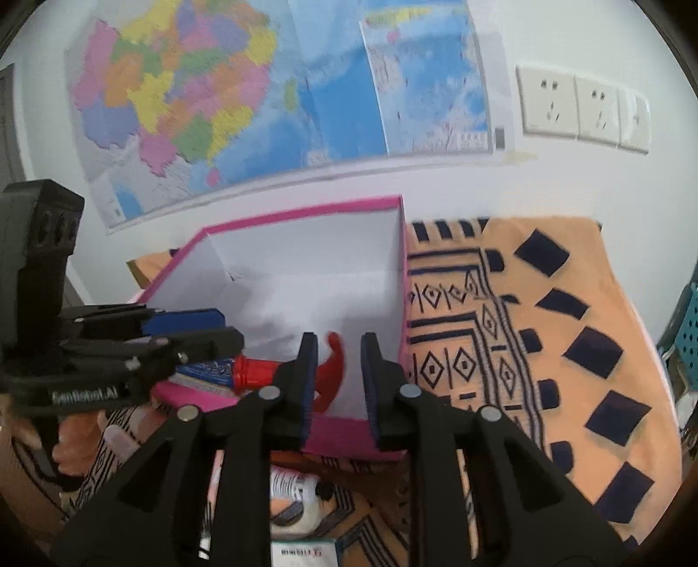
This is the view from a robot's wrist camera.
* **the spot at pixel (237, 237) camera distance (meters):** 0.36
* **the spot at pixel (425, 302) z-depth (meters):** 0.30
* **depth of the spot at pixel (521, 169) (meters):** 0.26
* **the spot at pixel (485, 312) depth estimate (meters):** 0.26
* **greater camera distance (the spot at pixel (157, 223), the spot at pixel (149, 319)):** spot at pixel (157, 223)
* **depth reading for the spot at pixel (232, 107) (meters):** 0.31
